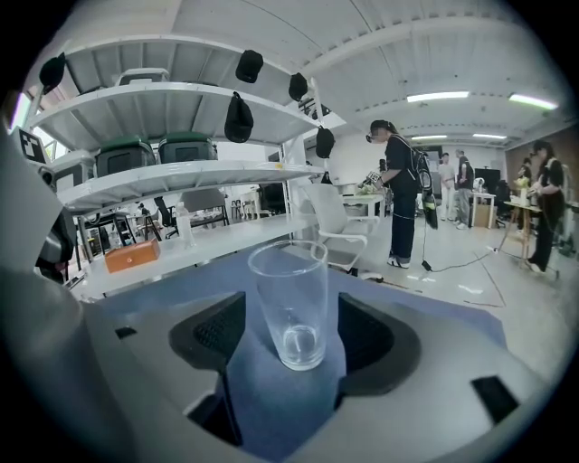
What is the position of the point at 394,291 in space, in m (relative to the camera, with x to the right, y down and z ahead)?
(0.176, 0.108, 0.186)

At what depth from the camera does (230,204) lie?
4792mm

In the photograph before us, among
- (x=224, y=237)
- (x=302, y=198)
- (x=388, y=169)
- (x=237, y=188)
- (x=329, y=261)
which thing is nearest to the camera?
(x=224, y=237)

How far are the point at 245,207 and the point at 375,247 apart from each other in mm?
3999

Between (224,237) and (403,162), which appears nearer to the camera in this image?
(224,237)

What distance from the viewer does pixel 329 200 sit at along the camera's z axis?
41.09 inches

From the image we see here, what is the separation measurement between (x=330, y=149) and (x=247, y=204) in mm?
3423

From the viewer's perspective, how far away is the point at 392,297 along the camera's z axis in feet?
0.583

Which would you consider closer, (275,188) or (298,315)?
(298,315)

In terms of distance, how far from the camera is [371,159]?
3.823 meters

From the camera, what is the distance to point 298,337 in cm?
9.3

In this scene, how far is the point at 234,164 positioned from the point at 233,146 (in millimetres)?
3600

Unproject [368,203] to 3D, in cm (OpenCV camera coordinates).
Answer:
(70.2, -23.1, 113.0)

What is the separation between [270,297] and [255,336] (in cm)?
12.4

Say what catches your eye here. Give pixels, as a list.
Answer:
- glass (290, 304)

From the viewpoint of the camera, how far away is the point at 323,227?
87.8 centimetres

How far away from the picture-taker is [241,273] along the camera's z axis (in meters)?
0.322

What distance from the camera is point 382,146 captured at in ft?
11.427
